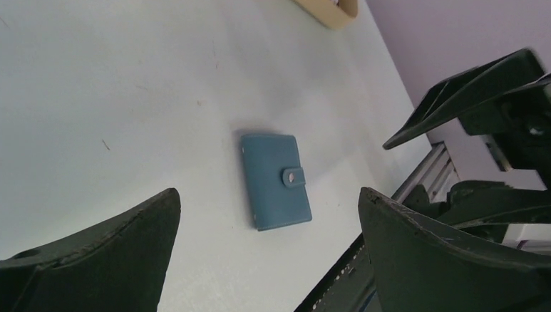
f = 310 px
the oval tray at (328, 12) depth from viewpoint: 49.6 cm
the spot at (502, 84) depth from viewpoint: 21.7 cm
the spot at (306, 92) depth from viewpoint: 44.8 cm
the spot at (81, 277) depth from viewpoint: 7.2 cm
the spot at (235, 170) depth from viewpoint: 33.1 cm
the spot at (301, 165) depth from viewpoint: 40.2 cm
